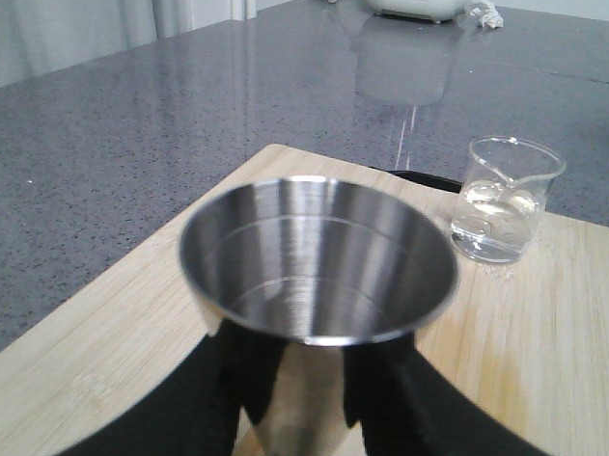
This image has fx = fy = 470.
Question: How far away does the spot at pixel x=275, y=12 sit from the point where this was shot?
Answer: The spot at pixel x=275, y=12 has a depth from the camera of 927 millimeters.

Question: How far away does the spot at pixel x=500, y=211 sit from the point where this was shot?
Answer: The spot at pixel x=500, y=211 has a depth from the camera of 270 millimeters.

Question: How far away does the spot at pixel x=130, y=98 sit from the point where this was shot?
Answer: The spot at pixel x=130, y=98 has a depth from the camera of 498 millimeters.

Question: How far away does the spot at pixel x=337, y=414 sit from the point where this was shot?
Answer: The spot at pixel x=337, y=414 has a depth from the camera of 84 millimeters.

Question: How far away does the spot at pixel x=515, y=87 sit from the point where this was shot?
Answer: The spot at pixel x=515, y=87 has a depth from the camera of 622 millimeters.

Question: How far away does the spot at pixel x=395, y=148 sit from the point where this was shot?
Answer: The spot at pixel x=395, y=148 has a depth from the camera of 442 millimeters.

